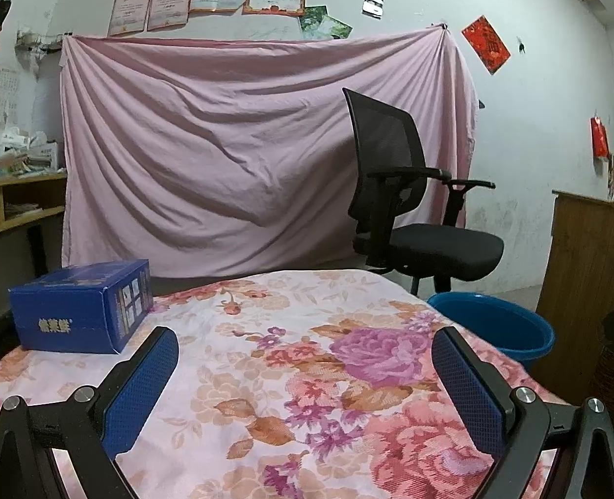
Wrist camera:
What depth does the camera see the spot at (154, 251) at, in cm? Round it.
About 112 cm

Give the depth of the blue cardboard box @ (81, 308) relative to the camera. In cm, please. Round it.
About 24 cm

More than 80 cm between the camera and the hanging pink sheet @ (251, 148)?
Yep

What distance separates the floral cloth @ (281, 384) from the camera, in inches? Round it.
About 10 in

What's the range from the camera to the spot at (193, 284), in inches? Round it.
About 49 in

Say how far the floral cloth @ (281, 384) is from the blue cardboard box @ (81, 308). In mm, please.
About 213 mm

